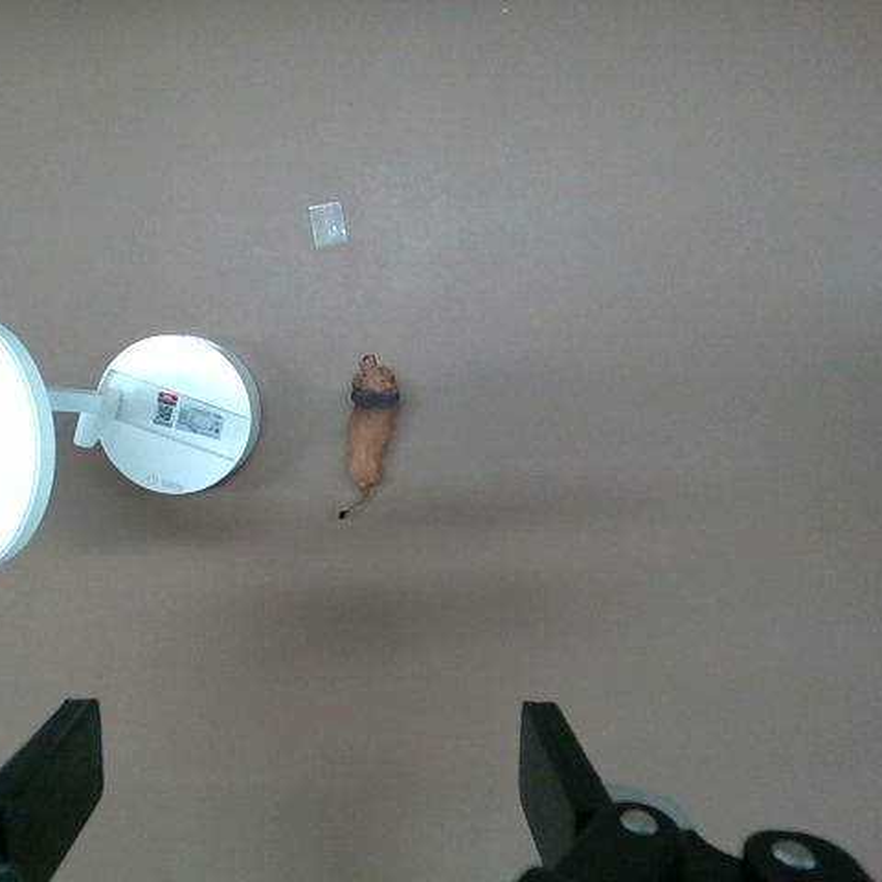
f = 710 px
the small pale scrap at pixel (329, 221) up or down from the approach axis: up
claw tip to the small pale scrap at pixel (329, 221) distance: 0.430 m
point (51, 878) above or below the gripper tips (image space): below
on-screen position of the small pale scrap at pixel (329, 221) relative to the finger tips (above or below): above
